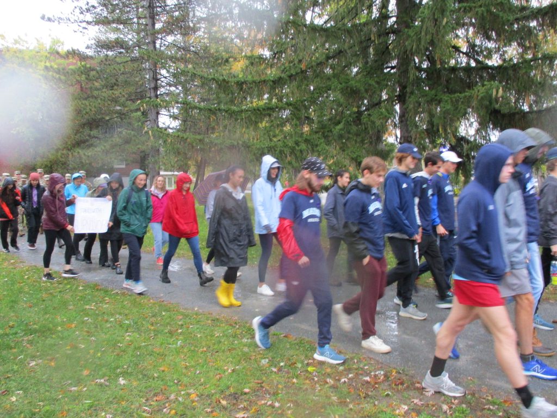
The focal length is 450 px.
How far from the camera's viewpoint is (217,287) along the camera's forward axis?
7484mm

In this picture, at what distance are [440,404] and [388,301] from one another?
9.55ft

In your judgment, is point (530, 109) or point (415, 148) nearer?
point (415, 148)

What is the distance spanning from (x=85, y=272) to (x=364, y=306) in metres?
6.18

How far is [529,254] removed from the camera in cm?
429

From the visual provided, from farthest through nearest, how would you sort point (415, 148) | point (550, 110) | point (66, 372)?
point (550, 110) → point (415, 148) → point (66, 372)

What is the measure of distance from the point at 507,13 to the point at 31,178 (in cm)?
1135

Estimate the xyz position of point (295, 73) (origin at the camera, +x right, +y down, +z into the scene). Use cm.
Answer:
(37, -300, 986)

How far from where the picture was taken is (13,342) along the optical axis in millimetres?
4859

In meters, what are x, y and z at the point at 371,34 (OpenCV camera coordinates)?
(1.99, -3.75, 9.58)

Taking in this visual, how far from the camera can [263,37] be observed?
992 centimetres

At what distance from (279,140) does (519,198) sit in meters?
6.31

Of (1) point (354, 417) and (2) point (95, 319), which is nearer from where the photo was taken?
(1) point (354, 417)

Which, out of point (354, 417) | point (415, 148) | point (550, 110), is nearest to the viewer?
point (354, 417)

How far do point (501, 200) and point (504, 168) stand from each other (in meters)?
0.47

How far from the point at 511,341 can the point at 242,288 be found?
4732mm

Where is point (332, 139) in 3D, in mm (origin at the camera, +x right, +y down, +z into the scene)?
(1160, -1486, 9570)

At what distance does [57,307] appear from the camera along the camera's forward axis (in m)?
6.20

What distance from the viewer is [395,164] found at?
529 cm

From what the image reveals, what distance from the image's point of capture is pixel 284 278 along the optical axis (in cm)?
439

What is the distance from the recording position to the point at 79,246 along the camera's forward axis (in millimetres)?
11953

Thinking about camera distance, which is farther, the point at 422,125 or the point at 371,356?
the point at 422,125

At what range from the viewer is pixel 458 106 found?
830cm
